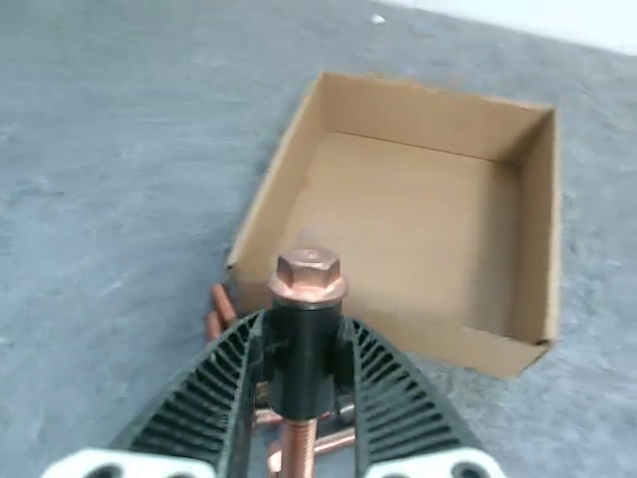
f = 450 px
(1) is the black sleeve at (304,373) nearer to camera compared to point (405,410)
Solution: No
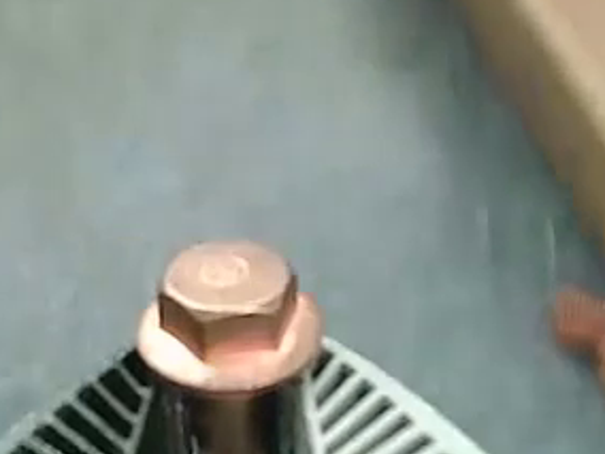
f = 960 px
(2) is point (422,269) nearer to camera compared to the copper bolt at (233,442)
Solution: No
